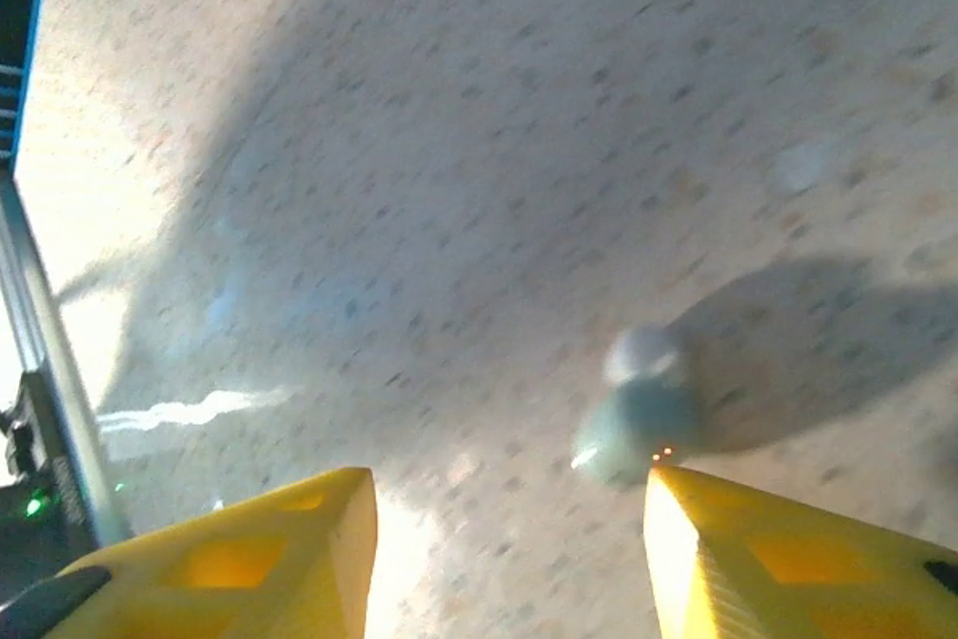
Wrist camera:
Q1. left or right to line up w/ the loose earbud at (631,421)?
A1. right

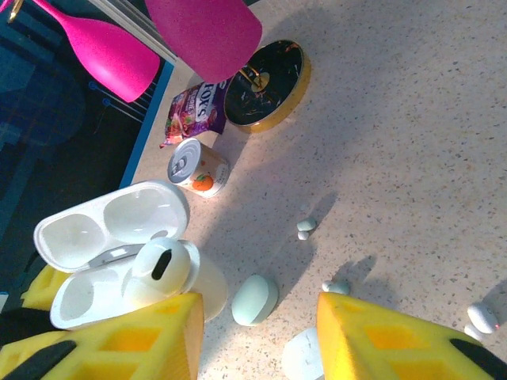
Q2. left or right to line up w/ the white case at (305,356)?
A2. right

